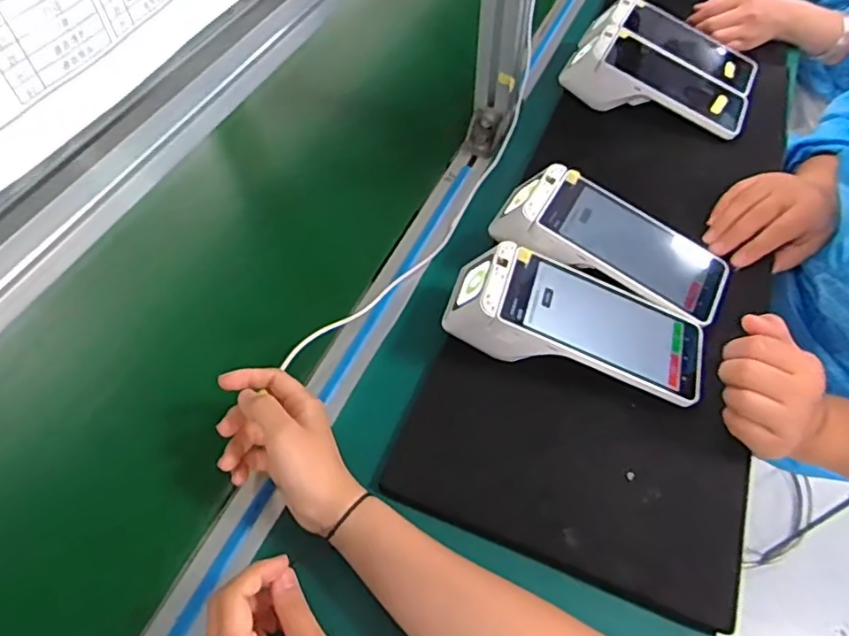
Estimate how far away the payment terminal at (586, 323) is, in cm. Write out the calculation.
Opposite edges: (457, 279), (702, 383)
True span ≈ 21.9 cm
Apparent span = sqrt((702 - 457)^2 + (383 - 279)^2) = 266 px
Focal length ≈ 590 px
Depth = focal length * true span / apparent span = 590 * 21.9 / 266 = 48.6 cm
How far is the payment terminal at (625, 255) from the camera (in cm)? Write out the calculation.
Opposite edges: (509, 196), (725, 286)
True span ≈ 21.2 cm
Apparent span = sqrt((725 - 509)^2 + (286 - 196)^2) = 234 px
Depth = focal length * true span / apparent span = 590 * 21.2 / 234 = 53.5 cm
